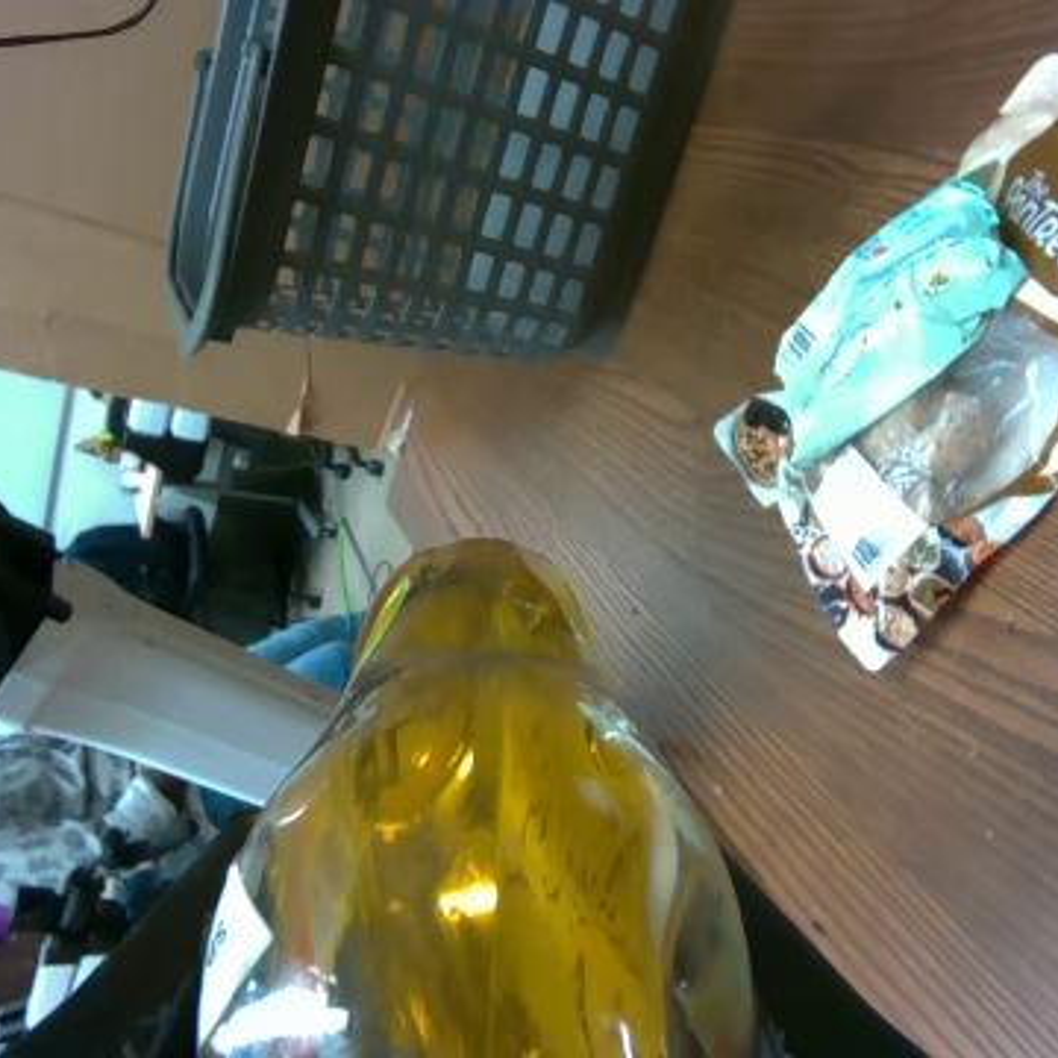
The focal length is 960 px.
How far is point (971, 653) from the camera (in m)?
0.385
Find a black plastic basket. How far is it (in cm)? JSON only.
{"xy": [433, 151], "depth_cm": 54.0}
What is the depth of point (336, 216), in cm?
52.7
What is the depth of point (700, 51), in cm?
59.5
